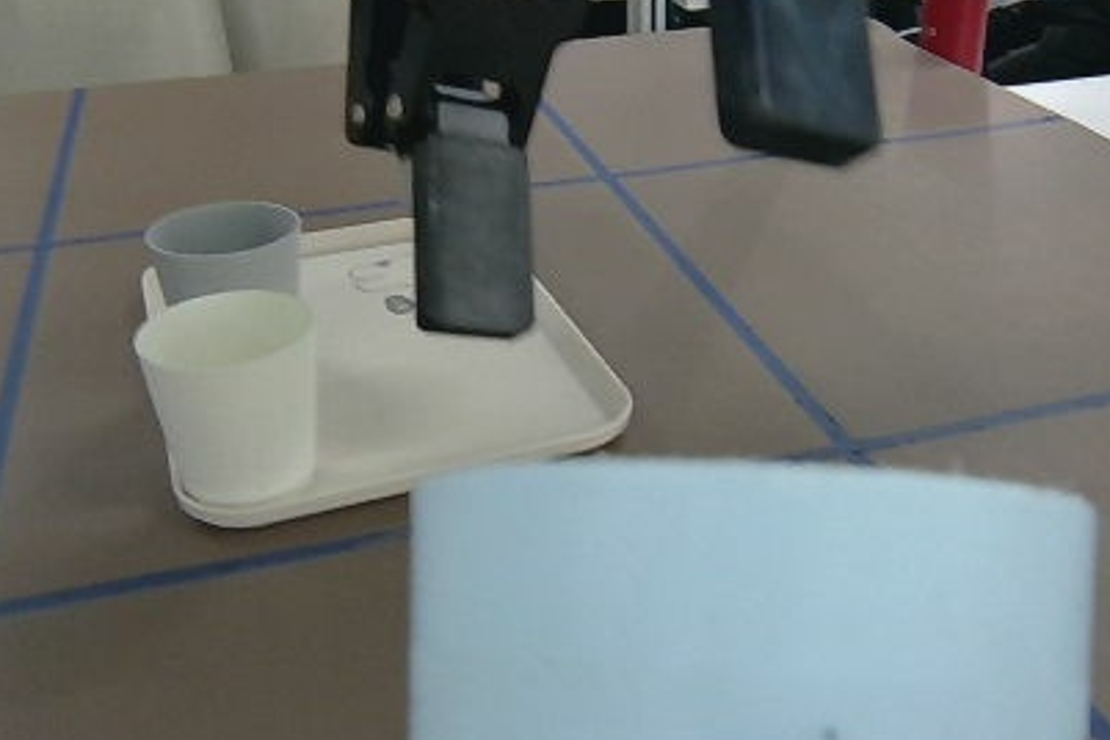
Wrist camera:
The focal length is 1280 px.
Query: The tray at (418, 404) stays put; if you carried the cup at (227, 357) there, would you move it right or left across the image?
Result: right
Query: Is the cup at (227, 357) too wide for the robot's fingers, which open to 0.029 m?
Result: yes
